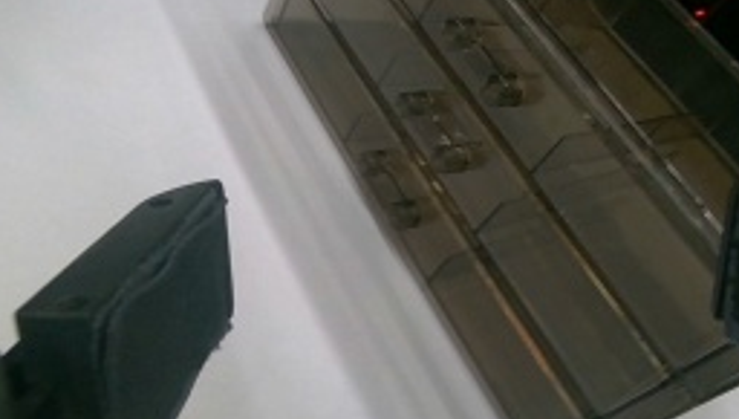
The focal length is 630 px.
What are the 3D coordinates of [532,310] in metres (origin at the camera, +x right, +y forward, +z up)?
(0.054, 0.205, -0.033)

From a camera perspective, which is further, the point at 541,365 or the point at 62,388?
the point at 541,365

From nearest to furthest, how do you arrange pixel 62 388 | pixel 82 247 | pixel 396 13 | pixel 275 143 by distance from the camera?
pixel 62 388
pixel 82 247
pixel 396 13
pixel 275 143

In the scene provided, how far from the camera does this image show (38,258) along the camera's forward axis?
192 mm

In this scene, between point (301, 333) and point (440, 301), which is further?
point (440, 301)

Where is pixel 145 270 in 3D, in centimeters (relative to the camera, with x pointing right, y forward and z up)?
(-2.5, 7.2, -0.7)

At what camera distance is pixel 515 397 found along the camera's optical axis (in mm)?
217

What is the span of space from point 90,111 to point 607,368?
7.72 inches

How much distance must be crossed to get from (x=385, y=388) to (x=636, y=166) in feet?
0.357

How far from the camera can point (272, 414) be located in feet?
0.632

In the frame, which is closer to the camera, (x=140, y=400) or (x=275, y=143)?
(x=140, y=400)

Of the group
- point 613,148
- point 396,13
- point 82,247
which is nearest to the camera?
point 613,148

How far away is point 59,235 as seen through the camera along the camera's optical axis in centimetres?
19.8

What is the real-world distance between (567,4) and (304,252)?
185 millimetres

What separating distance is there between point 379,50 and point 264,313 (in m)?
0.108

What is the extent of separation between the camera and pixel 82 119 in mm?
227

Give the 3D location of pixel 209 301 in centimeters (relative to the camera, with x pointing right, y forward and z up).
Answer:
(-2.2, 9.0, -1.3)

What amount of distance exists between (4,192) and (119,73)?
69 mm

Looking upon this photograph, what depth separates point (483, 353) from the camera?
225 mm

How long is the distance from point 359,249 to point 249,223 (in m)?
0.043

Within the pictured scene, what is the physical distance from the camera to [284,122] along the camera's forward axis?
0.269m

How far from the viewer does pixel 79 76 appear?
0.782 ft

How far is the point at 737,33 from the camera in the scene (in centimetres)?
166.5
